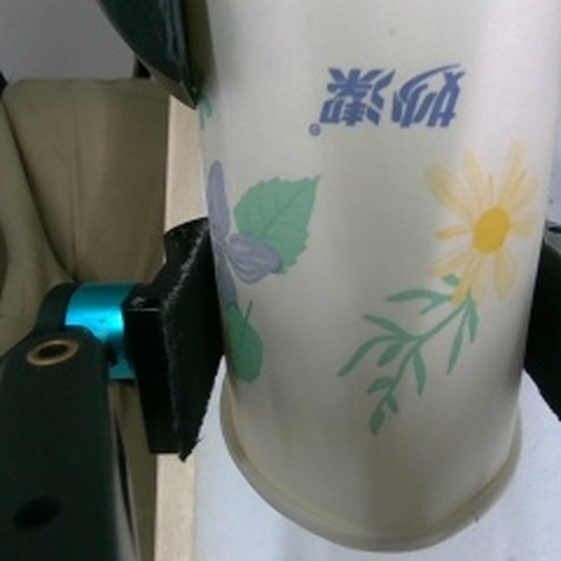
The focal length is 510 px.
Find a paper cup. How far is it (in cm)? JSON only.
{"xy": [377, 108], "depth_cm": 6.6}
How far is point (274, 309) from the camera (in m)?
0.08
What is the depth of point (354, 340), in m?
0.08
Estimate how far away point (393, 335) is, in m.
0.08
